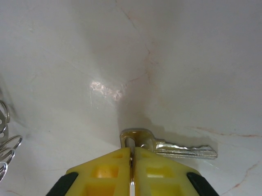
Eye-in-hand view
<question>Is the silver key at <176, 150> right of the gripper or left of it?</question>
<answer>Right!</answer>
